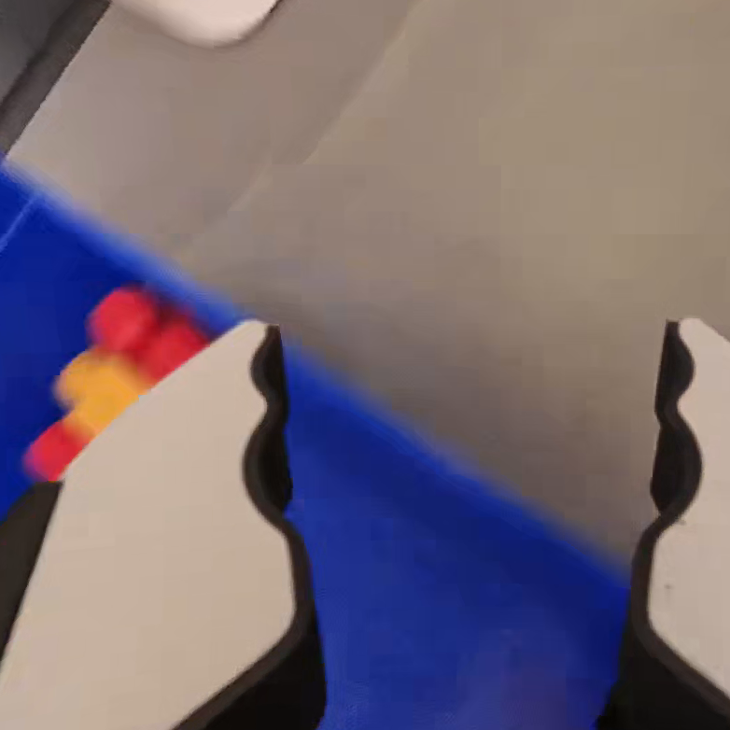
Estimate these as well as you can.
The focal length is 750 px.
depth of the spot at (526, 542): 27.0 cm.
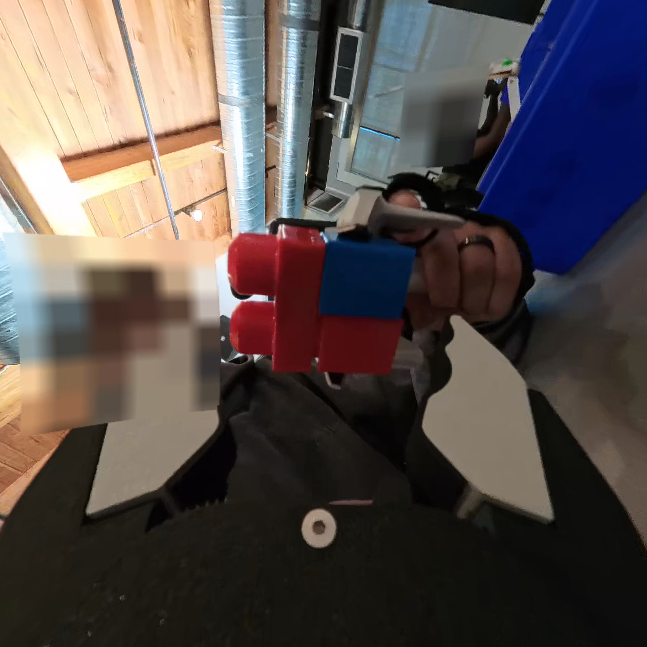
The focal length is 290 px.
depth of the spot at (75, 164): 212.2 cm.
